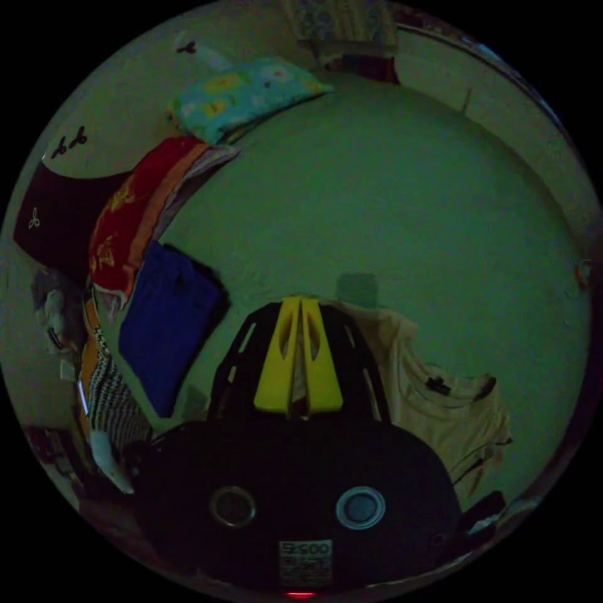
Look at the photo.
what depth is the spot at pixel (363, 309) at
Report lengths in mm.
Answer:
Around 275 millimeters.
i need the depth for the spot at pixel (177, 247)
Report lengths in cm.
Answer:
It's 45.6 centimeters away.
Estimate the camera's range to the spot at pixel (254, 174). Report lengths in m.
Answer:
Roughly 0.438 meters.
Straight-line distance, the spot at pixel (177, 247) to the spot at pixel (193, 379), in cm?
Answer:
They're about 39.0 centimeters apart.
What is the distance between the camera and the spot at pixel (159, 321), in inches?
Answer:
About 14.2 inches.
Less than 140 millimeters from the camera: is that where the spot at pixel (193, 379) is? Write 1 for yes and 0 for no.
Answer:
0
